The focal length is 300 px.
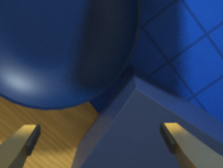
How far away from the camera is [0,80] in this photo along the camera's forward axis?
0.283 metres

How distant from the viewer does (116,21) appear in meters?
0.276

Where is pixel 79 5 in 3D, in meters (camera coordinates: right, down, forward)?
(-0.030, -0.073, 0.281)

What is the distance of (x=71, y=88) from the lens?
0.946 feet

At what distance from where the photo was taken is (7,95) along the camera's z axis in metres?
0.279

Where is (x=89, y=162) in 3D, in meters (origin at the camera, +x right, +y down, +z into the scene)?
(-0.017, 0.059, 0.233)

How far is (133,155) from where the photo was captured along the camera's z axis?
9.06 inches

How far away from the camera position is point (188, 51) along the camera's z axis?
29.3cm

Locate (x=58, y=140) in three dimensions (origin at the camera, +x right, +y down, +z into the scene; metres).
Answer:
(-0.057, 0.060, 0.324)

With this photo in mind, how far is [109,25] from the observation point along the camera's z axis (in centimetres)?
28.0

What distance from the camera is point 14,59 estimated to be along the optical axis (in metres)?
0.293

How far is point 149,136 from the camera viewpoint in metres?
0.226
